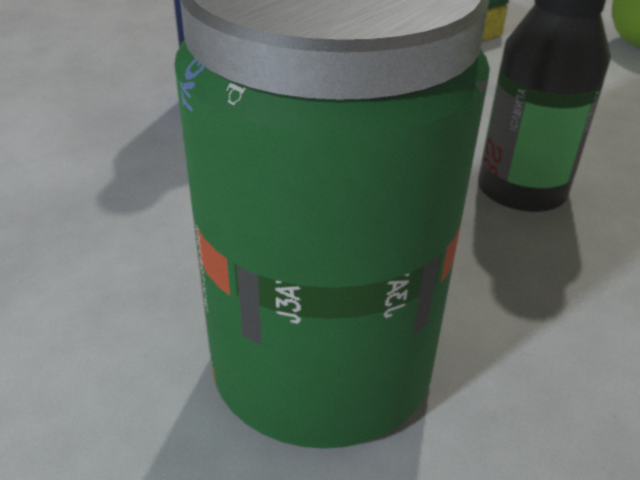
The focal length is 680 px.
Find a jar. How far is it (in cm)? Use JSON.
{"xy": [328, 200], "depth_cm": 16.4}
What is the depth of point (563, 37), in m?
0.296
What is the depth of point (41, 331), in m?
0.276
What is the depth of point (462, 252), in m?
0.320
